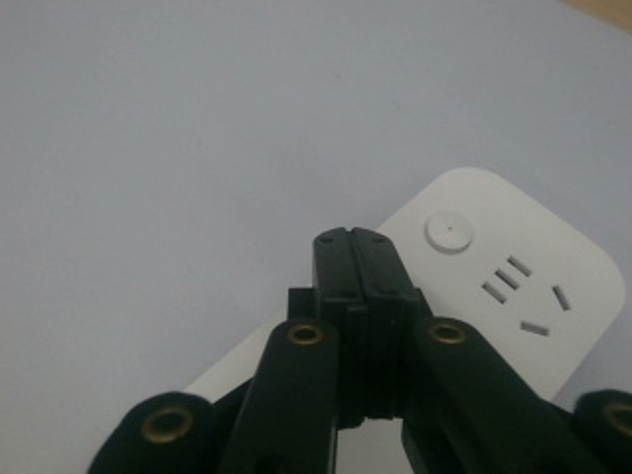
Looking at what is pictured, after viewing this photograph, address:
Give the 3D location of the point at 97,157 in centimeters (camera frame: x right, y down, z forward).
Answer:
(-9.8, -3.6, 18.9)

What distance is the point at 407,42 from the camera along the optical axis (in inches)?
9.08

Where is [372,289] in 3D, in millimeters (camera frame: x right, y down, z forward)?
(10, 9, 75)

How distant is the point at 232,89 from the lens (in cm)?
21.1

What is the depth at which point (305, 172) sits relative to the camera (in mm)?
187

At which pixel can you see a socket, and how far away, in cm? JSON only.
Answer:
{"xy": [522, 291], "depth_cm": 12.7}

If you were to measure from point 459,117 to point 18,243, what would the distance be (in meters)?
0.199

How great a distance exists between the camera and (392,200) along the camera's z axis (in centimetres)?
18.0

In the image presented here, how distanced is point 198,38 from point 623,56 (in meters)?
0.224

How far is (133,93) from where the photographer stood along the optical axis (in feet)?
0.686

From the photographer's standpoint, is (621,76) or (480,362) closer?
(480,362)

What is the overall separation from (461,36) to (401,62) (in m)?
0.040

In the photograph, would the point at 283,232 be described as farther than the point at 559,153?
No

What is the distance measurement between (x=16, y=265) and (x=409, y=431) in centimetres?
16.1

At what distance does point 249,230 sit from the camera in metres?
0.172

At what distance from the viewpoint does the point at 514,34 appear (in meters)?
0.235

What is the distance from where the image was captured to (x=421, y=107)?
8.14 inches

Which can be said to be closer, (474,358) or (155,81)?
(474,358)
